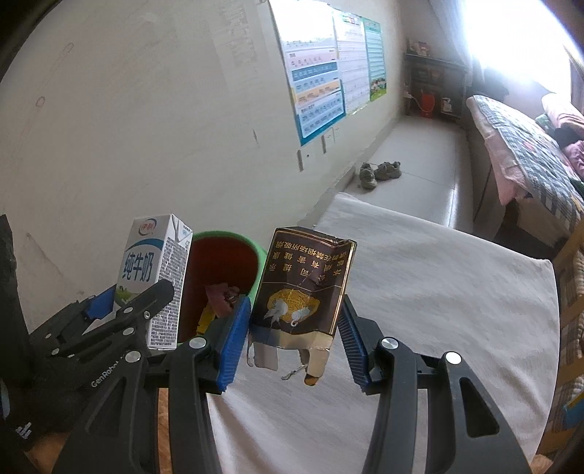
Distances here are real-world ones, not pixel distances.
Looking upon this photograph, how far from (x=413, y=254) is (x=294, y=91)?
64.0 cm

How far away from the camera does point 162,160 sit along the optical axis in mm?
400

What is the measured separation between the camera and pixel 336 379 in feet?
0.782

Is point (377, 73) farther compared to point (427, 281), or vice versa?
point (377, 73)

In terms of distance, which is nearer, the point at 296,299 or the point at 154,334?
the point at 296,299

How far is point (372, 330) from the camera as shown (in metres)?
0.085

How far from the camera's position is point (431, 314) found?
0.262m

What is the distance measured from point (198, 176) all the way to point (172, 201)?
90mm

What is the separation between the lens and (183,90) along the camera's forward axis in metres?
0.359

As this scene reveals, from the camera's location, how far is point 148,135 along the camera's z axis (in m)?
0.347

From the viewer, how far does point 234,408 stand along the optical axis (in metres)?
0.227

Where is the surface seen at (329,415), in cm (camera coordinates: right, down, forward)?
(4.4, 20.2, 20.9)

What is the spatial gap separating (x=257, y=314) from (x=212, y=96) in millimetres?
531

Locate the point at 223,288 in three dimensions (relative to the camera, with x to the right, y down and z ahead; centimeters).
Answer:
(-15.4, 9.4, 47.6)

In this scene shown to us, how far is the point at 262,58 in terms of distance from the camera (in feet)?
1.540

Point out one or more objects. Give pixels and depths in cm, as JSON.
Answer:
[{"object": "cigarette pack", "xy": [302, 284], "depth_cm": 11.1}]

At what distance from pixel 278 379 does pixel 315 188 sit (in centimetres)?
83.8
